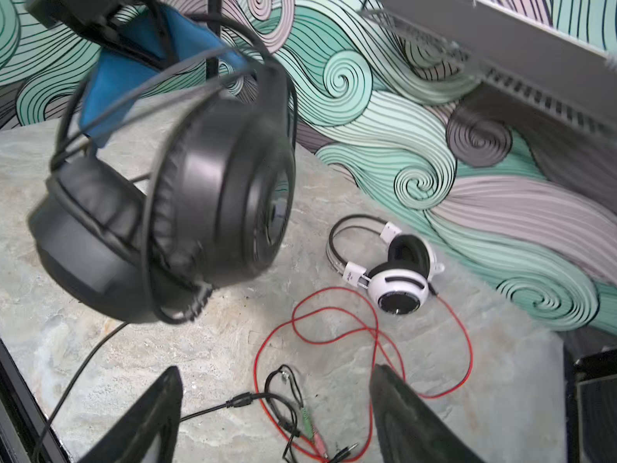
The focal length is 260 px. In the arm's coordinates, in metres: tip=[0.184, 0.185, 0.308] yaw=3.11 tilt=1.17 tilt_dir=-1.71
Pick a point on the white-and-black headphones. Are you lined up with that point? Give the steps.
White-and-black headphones: at (396, 284)
Going straight down, the gripper lands at: (215, 438)
Gap right in the picture: about 0.264 m
Gap up in the picture: about 0.189 m
Picture right, in the arm's axes = (cos(yaw), sin(yaw)) = (cos(3.11), sin(3.11)) = (-1.000, 0.032)
Picture up, in the arm's axes = (-sin(yaw), cos(yaw)) = (-0.032, -1.000)
Move = gap right * picture right + gap up * picture up = 0.264 * (-1.000, 0.032) + 0.189 * (-0.032, -1.000) = (-0.270, -0.181) m
Goal = tip + move = (0.184, 0.185) + (-0.270, -0.181) = (-0.086, 0.004) m
Distance to move = sqrt((-0.270)^2 + (-0.181)^2) = 0.325 m
Lined up (within 0.02 m)? 0.325 >= 0.02, so no
